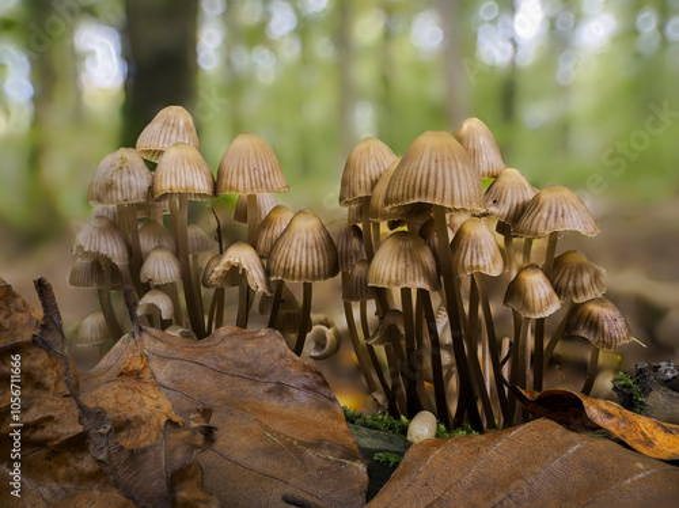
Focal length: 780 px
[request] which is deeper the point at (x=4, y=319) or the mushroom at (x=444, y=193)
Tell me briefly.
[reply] That's the mushroom at (x=444, y=193).
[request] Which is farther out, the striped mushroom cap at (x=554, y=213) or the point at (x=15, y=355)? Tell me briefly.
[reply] The striped mushroom cap at (x=554, y=213) is further.
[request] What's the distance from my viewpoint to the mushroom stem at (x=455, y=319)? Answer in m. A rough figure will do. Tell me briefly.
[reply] About 0.19 m from the camera.
